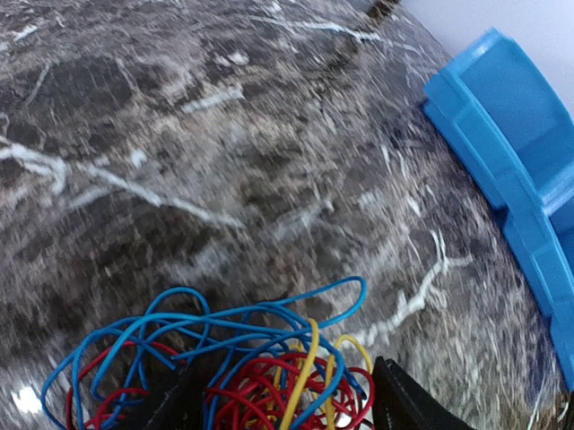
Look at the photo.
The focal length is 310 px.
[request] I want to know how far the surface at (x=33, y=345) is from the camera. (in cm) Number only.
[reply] 8.8
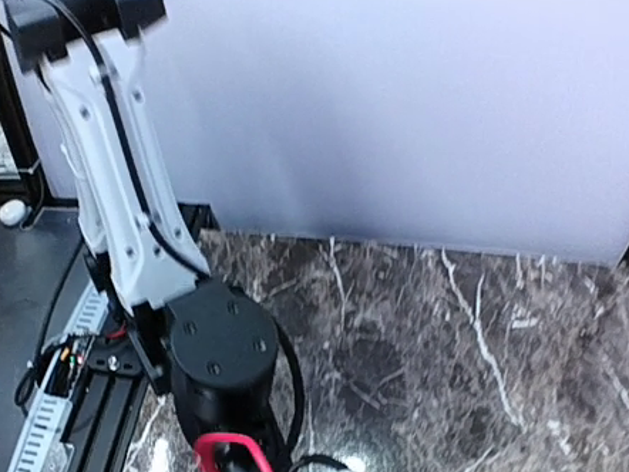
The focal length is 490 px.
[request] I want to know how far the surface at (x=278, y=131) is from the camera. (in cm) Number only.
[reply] 64.3
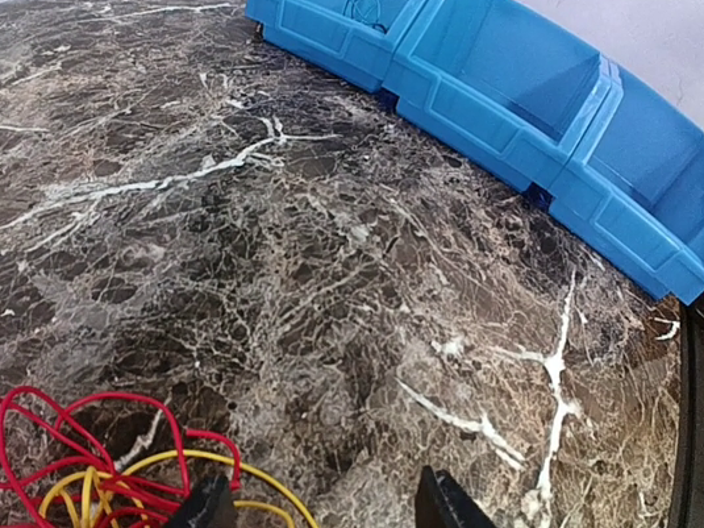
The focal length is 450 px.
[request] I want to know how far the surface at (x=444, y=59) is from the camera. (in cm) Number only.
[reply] 40.0
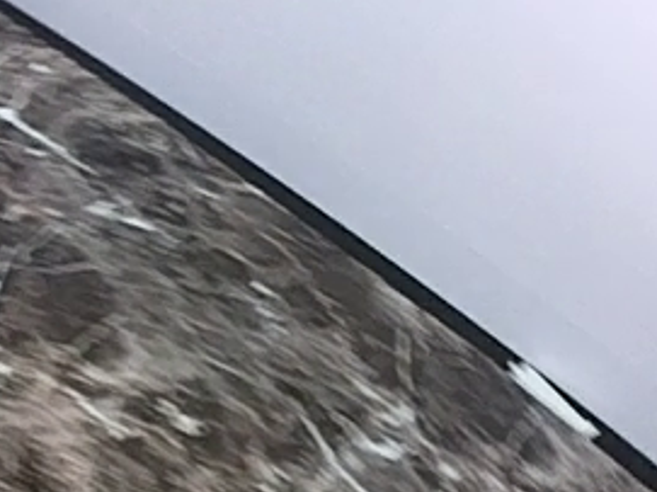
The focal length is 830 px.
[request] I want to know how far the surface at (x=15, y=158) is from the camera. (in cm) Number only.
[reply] 55.9
